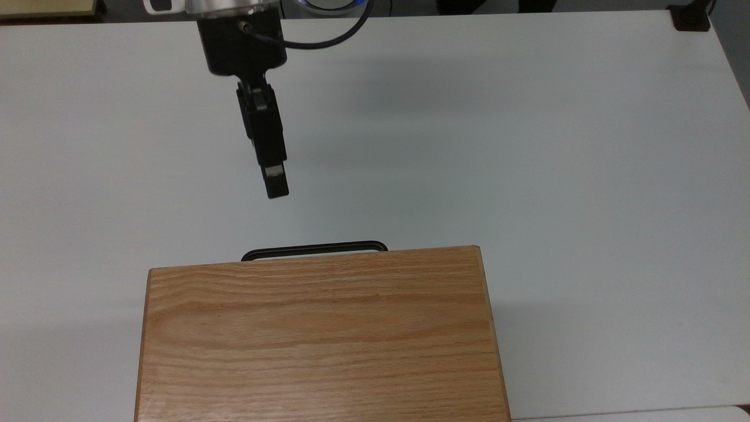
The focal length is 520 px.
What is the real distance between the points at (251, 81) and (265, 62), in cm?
2.2
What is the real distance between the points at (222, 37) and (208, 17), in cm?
2.4
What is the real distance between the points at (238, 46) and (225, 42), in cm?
1.2
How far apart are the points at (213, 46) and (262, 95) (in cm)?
6.0
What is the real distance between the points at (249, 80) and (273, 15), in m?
0.067
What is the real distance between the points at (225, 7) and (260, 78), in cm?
6.6
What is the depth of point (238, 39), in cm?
46.0
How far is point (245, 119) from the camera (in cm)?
50.0
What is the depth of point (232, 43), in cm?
46.0
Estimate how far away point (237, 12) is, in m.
0.455
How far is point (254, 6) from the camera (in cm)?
46.1
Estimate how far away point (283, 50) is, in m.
0.495
